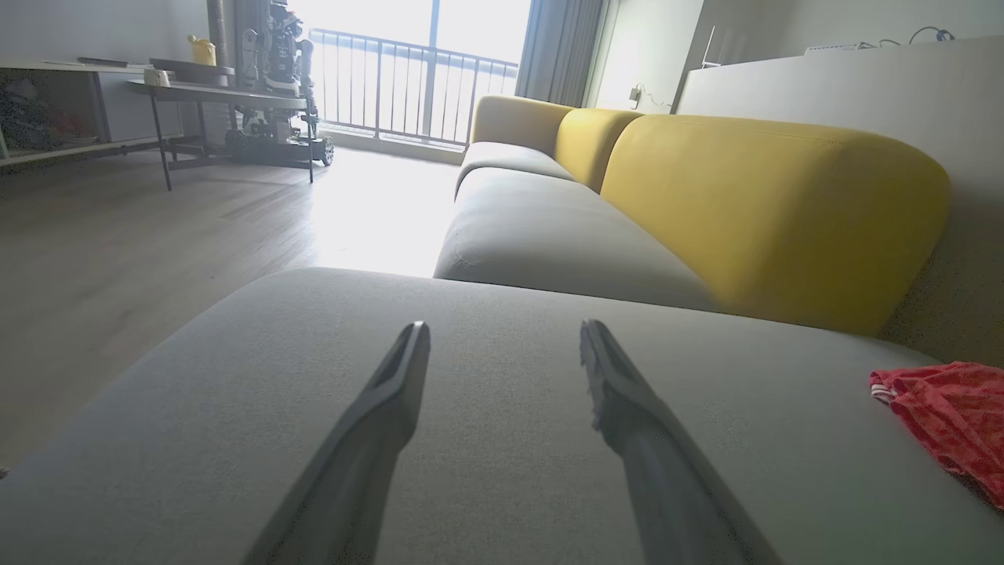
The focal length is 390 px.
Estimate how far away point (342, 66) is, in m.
3.479
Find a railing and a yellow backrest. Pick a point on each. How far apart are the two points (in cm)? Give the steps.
Railing: at (395, 87), depth ≈ 358.5 cm
Yellow backrest: at (796, 209), depth ≈ 67.1 cm
Offset across the image ≈ 239.7 cm
Depth offset = 358.5 - 67.1 = 291.4 cm
Distance = sqrt(offset across the image^2 + depth offset^2) = sqrt(239.7^2 + 291.4^2) = 377.3 cm
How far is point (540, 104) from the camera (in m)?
2.691
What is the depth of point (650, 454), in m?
0.069
